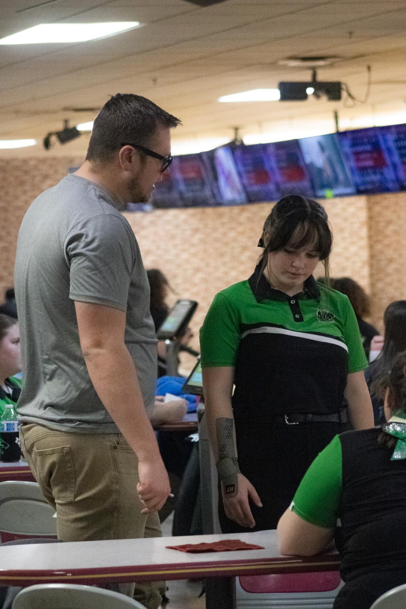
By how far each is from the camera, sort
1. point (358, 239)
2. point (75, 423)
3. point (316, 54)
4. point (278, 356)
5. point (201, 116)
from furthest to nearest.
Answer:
point (358, 239), point (201, 116), point (316, 54), point (278, 356), point (75, 423)

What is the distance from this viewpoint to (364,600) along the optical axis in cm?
362

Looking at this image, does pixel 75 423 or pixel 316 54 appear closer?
pixel 75 423

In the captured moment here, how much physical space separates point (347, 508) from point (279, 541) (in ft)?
1.01

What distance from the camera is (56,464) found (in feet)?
12.8

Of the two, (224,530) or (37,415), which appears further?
(224,530)

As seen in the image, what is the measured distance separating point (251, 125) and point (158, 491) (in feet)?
55.0

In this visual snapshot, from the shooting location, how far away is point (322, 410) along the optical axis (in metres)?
4.57

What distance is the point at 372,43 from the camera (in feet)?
42.6

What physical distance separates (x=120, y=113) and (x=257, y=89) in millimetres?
12388

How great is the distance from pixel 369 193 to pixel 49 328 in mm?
11088

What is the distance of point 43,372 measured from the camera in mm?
3976

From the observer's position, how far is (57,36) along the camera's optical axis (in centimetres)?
1188

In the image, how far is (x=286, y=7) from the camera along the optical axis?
1090cm

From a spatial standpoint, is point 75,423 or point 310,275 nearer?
point 75,423

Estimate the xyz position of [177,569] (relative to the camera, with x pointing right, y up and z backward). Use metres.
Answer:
(-0.05, -0.52, -3.52)

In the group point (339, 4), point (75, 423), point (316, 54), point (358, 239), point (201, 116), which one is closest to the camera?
point (75, 423)

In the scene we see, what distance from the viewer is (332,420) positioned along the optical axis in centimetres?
462

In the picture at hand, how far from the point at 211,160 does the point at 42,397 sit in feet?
45.3

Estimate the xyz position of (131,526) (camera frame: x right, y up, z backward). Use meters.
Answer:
(-0.16, -0.49, -4.00)

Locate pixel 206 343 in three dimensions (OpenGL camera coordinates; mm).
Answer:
(8, -101, -4667)

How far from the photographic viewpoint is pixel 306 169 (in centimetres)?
1581

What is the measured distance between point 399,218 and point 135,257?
18.2m
